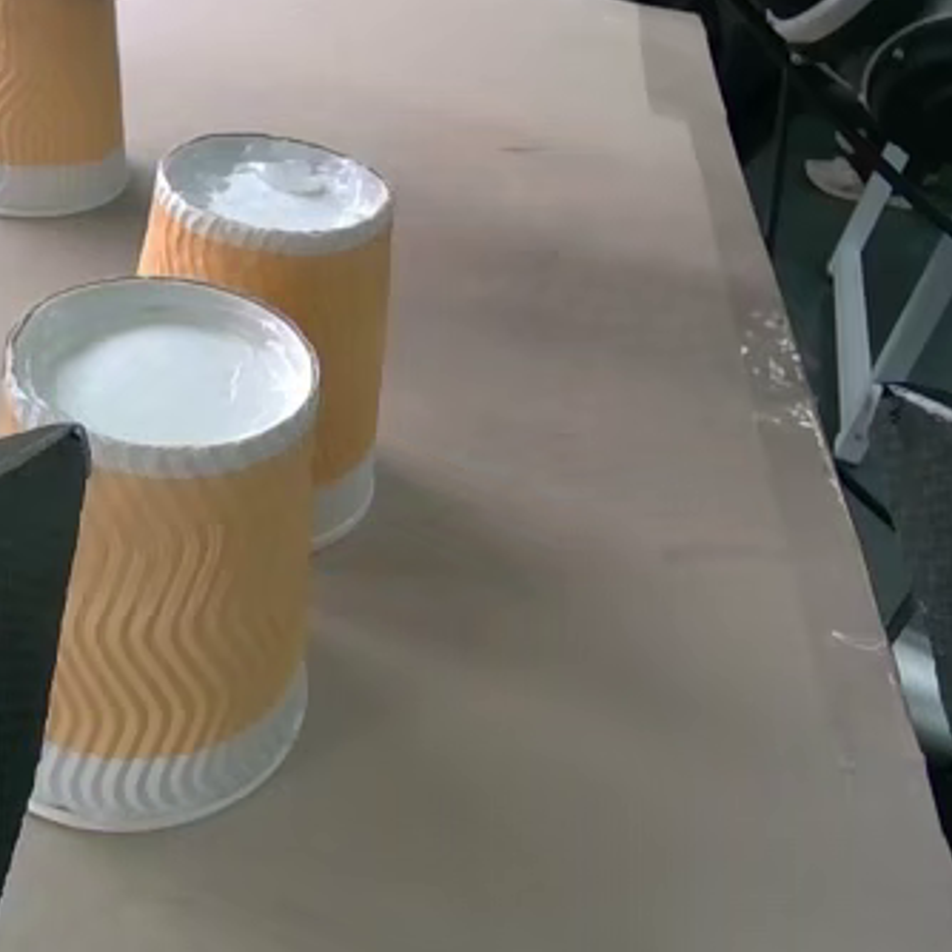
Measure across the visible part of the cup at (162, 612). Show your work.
Actual size ≈ 10.4 cm
Endpoints: (162, 280), (162, 825)
Size in pixels = 825 - 280 = 545 px
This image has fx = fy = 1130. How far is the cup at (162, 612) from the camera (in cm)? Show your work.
Distance = focal length · actual size / size in pixels = 1130 · 10.4 / 545 = 21.6 cm
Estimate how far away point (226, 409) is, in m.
0.20
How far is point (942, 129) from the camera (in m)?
0.39
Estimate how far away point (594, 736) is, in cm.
25.3
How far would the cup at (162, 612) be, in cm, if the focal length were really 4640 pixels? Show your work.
Distance = focal length · actual size / size in pixels = 4640 · 10.4 / 545 = 88.5 cm
